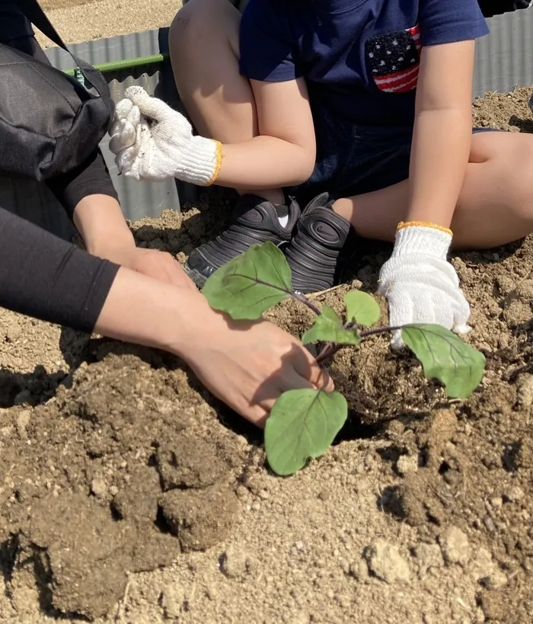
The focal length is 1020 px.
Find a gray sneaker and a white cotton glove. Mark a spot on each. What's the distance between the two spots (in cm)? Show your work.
Gray sneaker: at (243, 235), depth ≈ 132.2 cm
White cotton glove: at (422, 281), depth ≈ 113.6 cm
Difference in the image plane ≈ 21.5 cm
Depth difference = 132.2 − 113.6 = 18.6 cm
Distance = √(difference in the image plane² + depth difference²) = √(21.5² + 18.6²) = 28.4 cm
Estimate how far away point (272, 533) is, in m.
0.934
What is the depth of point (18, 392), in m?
1.155
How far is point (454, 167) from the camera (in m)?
1.172
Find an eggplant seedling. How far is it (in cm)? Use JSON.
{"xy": [320, 407], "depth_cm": 93.2}
